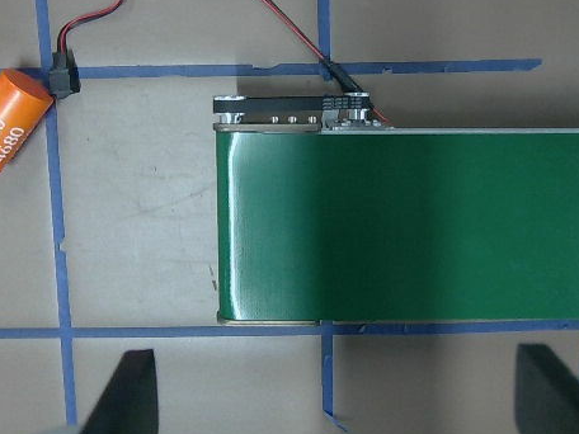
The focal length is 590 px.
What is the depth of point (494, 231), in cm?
44.8
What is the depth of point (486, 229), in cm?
44.8
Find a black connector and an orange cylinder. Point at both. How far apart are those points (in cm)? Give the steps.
Black connector: at (62, 75), depth ≈ 49.4 cm
Orange cylinder: at (15, 102), depth ≈ 47.1 cm
Gap in the image plane ≈ 3.8 cm
Depth gap = 49.4 - 47.1 = 2.3 cm
Total distance = √(gap in the image plane² + depth gap²) = √(3.8² + 2.3²) = 4.4 cm
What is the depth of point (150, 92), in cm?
50.8
